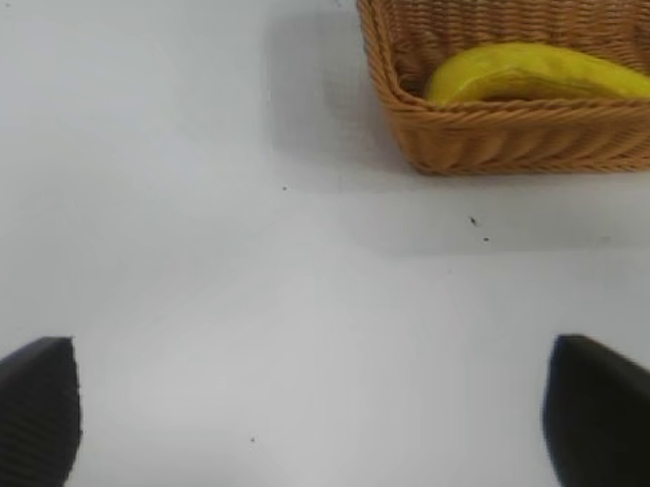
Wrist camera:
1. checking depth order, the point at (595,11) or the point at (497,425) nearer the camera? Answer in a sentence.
For the point at (595,11) versus the point at (497,425), closer to the camera is the point at (497,425).
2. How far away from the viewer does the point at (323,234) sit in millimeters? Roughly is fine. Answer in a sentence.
In this image, the depth of the point at (323,234) is roughly 452 mm.
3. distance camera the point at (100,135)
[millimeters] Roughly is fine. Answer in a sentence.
Along the camera's viewing axis, the point at (100,135) is 504 mm out.
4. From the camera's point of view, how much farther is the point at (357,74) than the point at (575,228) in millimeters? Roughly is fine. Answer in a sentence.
How much farther the point at (357,74) is than the point at (575,228) from the camera: 92 mm.
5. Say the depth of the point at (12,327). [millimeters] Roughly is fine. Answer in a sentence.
Along the camera's viewing axis, the point at (12,327) is 404 mm out.
